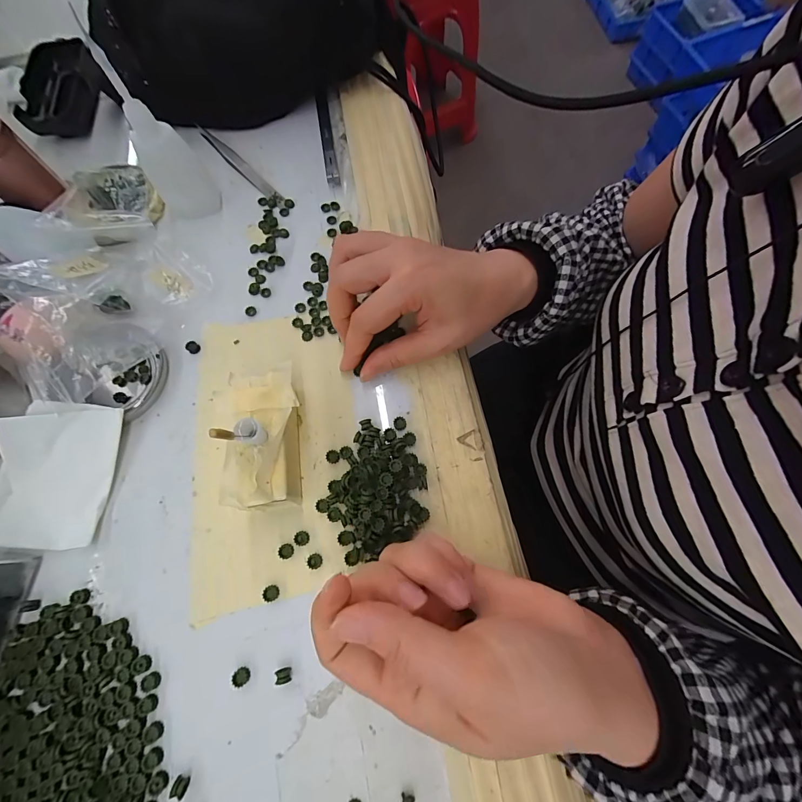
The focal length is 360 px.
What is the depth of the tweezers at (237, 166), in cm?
32.7
